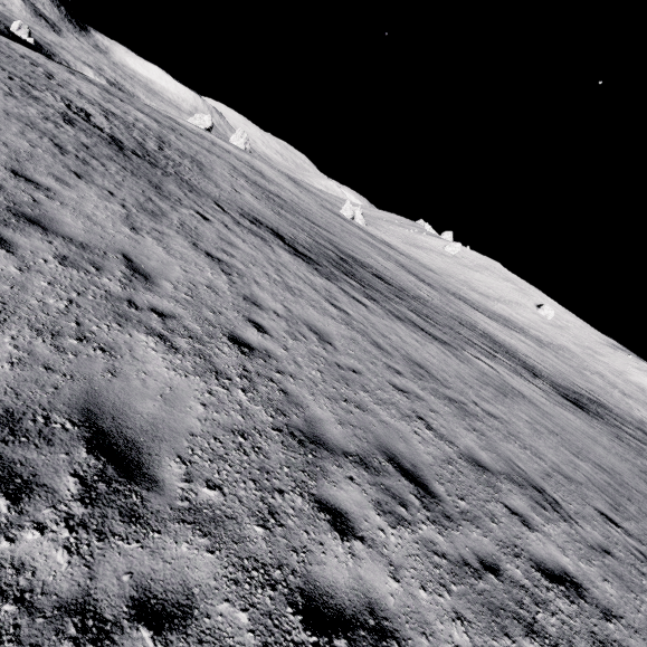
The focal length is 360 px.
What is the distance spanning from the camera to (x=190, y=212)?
1206 cm

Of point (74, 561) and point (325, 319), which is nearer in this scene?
point (74, 561)

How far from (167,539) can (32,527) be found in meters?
0.89

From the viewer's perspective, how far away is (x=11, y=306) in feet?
13.1

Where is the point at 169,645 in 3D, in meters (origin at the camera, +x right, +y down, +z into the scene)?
(-0.98, 2.05, 2.26)

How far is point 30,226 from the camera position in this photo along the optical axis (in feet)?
18.7

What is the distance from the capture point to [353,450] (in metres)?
5.22

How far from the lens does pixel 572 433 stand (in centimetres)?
1455

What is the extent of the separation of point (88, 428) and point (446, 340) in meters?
16.4

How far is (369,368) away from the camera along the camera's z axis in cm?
851

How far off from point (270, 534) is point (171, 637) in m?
1.14

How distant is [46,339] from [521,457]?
9798mm

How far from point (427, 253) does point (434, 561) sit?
77571 mm

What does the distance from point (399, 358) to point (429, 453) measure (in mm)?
4349

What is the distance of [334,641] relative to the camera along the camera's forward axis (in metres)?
2.82

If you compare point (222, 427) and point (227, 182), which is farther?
point (227, 182)

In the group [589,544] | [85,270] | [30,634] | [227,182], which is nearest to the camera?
[30,634]

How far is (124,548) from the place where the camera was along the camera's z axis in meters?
2.59

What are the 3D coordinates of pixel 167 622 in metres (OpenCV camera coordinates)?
(-1.04, 1.98, 2.35)

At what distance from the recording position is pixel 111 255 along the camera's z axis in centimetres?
637

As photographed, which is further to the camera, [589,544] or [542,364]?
[542,364]

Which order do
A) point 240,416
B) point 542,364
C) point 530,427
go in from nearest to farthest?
point 240,416 < point 530,427 < point 542,364

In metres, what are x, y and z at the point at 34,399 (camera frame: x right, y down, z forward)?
(-2.61, 0.68, 3.19)
